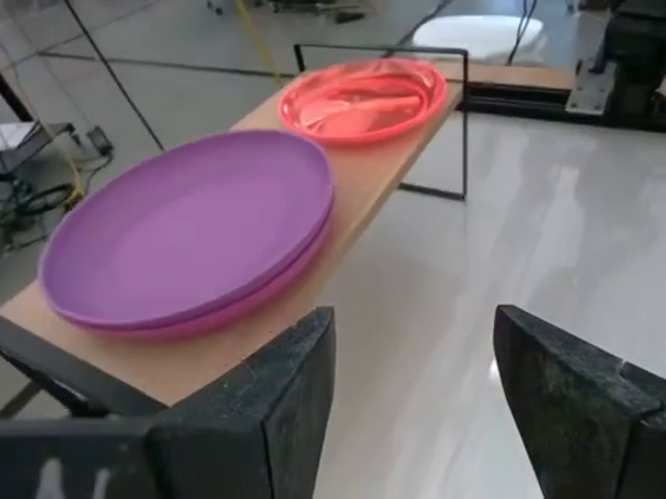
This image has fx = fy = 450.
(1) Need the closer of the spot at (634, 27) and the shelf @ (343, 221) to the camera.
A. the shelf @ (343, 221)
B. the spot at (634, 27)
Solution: A
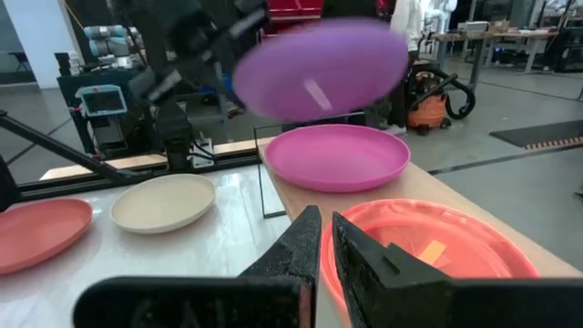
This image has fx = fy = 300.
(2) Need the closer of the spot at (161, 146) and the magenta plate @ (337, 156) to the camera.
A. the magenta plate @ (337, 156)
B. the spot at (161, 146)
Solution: A
